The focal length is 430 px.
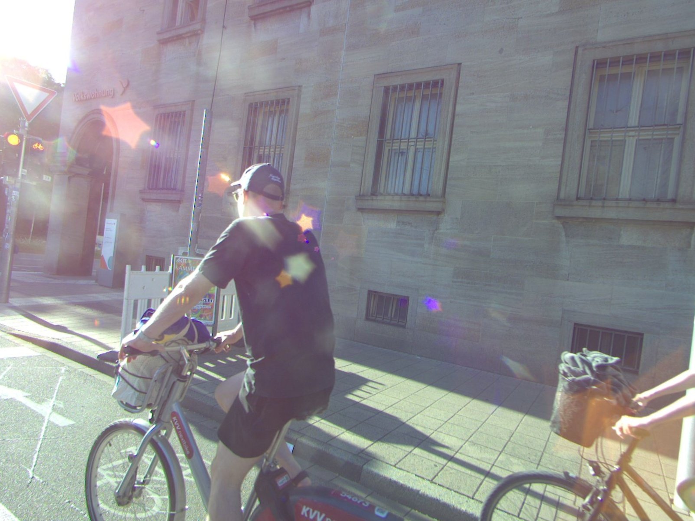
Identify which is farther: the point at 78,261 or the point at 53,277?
the point at 78,261

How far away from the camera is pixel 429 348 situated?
278 inches

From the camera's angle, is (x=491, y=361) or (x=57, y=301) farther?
(x=57, y=301)

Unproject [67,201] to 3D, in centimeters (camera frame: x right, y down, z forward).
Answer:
(-891, -181, 1372)

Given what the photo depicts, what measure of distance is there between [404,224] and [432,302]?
1.39 m

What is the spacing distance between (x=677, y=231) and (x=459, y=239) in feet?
9.26

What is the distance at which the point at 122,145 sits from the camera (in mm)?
12172

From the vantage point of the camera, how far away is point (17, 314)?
25.0ft

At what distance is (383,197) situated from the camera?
25.1 feet

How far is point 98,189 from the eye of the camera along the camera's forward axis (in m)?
14.7

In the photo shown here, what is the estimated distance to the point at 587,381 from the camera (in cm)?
586

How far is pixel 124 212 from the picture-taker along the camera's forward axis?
1194 cm

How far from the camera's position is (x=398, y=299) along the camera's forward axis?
7727 mm

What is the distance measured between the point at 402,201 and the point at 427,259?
1062mm

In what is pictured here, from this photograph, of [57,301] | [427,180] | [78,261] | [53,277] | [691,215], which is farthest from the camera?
[78,261]

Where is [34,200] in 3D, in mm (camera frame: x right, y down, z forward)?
(-26425, -4850, 36519)

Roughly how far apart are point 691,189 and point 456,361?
12.5 ft

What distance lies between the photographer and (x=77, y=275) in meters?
14.1

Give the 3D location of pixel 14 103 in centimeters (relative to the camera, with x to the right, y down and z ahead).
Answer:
(-610, -276, 798)

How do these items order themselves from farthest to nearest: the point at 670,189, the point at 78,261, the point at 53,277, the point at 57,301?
the point at 78,261 > the point at 53,277 > the point at 57,301 > the point at 670,189

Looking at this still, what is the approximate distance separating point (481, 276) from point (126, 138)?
10.5m

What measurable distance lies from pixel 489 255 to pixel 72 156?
13355 millimetres

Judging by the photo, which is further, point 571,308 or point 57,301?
point 57,301
